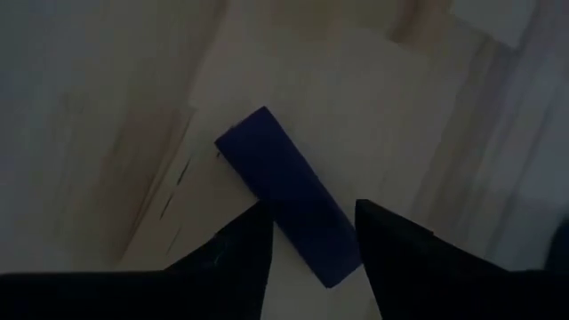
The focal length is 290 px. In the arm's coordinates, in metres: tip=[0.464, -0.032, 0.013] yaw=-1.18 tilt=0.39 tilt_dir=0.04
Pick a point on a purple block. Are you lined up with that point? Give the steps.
Purple block: pixel (289, 204)
Where the gripper would land: (311, 208)
Offset right in the picture ≈ -0.009 m
Offset up in the picture ≈ 0.003 m
Picture right, in the arm's axes = (cos(yaw), sin(yaw)) = (cos(-1.18), sin(-1.18)) = (0.381, -0.925)
Picture up, in the arm's axes = (-sin(yaw), cos(yaw)) = (0.925, 0.381)
Move = offset right × picture right + offset up × picture up = -0.009 × (0.381, -0.925) + 0.003 × (0.925, 0.381) = (-0.001, 0.009) m
Target = tip + move = (0.464, -0.032) + (-0.001, 0.009) = (0.463, -0.023) m
Length of the move = √((-0.001)² + 0.009²) = 0.009 m
Lined up (within 0.02 m)? 0.009 < 0.02, so yes
